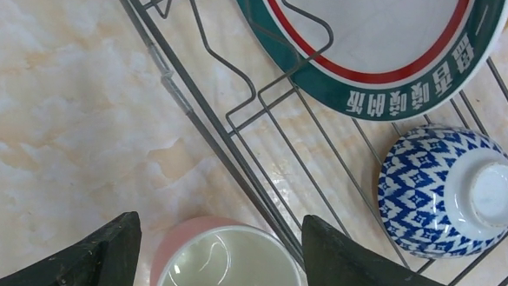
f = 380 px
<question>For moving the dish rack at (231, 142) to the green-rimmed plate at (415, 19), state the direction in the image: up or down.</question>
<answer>up</answer>
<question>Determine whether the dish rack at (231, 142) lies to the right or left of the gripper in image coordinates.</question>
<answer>right</answer>
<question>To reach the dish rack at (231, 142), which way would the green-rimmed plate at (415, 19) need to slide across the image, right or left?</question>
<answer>left</answer>
